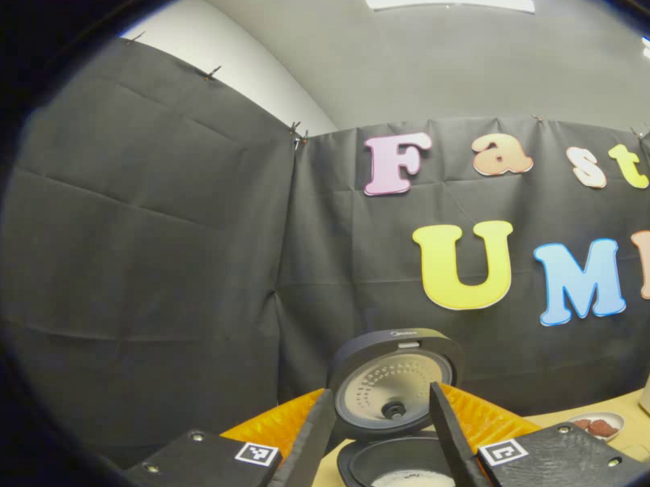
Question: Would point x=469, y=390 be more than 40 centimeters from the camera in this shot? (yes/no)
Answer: Yes

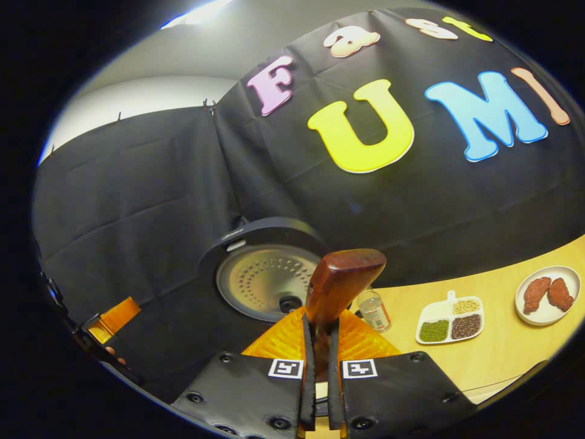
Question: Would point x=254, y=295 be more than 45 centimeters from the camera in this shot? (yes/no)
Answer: No

